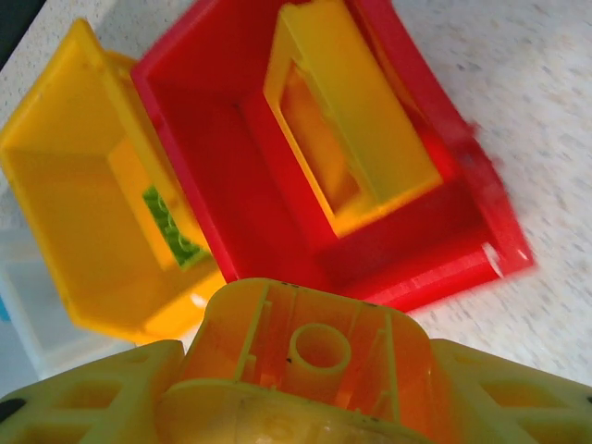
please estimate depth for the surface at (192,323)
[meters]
Roughly 0.247 meters from the viewpoint.
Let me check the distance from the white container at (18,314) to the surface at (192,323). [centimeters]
Estimated: 12.5 centimeters.
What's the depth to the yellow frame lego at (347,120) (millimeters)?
The yellow frame lego at (347,120) sits about 151 millimeters away.
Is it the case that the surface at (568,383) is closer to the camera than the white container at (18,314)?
yes
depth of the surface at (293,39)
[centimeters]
Around 15.6 centimeters.
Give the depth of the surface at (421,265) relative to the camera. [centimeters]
The surface at (421,265) sits about 17.0 centimeters away.
